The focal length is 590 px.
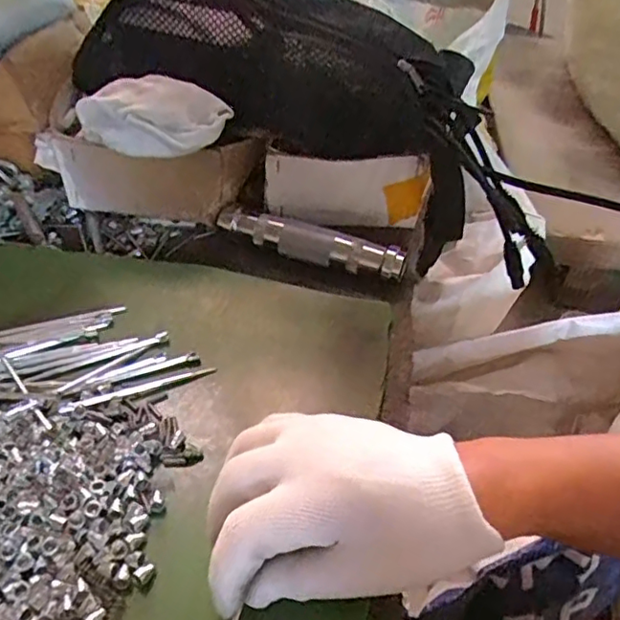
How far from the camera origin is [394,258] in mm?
413

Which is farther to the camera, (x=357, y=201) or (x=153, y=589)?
(x=357, y=201)

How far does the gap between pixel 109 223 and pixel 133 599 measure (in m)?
0.280

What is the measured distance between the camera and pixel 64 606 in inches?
10.21

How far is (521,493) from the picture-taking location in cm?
26.6

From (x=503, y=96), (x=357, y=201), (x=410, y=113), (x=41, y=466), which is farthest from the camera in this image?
(x=503, y=96)

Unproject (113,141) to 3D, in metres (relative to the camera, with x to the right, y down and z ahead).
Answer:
(-0.130, -0.112, 0.389)

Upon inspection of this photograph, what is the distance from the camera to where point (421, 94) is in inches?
15.74

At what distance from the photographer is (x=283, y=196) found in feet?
1.475

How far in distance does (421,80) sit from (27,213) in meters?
0.304

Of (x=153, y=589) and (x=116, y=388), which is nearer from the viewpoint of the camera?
(x=153, y=589)

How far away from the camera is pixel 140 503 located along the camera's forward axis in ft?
0.965

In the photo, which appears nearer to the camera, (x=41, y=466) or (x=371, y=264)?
(x=41, y=466)

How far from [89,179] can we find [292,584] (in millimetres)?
320

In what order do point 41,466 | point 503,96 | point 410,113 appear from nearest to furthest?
point 41,466 < point 410,113 < point 503,96

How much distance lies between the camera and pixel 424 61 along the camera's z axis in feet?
1.342

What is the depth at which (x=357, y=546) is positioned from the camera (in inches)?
9.68

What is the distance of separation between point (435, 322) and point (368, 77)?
299 millimetres

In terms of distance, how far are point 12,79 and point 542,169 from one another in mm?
1218

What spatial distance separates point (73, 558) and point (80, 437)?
6.5cm

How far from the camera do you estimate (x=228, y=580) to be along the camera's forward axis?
0.235m

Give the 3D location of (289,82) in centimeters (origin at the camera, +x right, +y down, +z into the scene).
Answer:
(-1.5, -16.4, 42.4)

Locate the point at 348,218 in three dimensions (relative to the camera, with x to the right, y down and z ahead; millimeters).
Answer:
(31, -72, 464)
